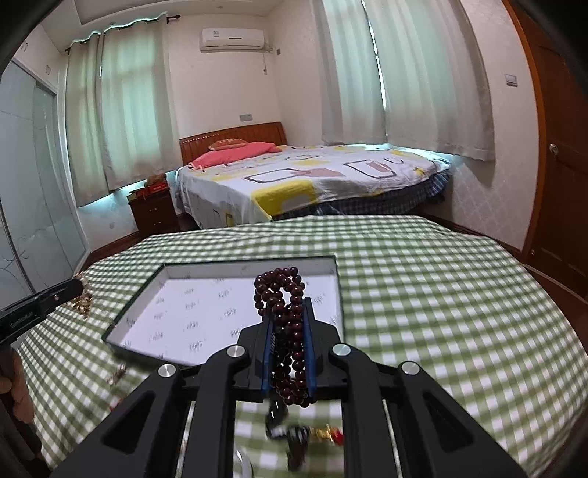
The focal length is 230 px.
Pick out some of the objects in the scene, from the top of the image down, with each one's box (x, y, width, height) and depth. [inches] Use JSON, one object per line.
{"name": "bed", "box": [176, 122, 273, 106], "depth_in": 27.9}
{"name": "red pillow", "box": [209, 139, 39, 12], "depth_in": 83.1}
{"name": "red pillow", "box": [190, 142, 92, 27], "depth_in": 78.4}
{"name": "brown wooden nightstand", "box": [129, 188, 51, 49], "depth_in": 76.1}
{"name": "white rectangular tray", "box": [103, 257, 241, 108], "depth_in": 12.3}
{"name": "gold and red trinket", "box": [309, 425, 35, 21], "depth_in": 5.6}

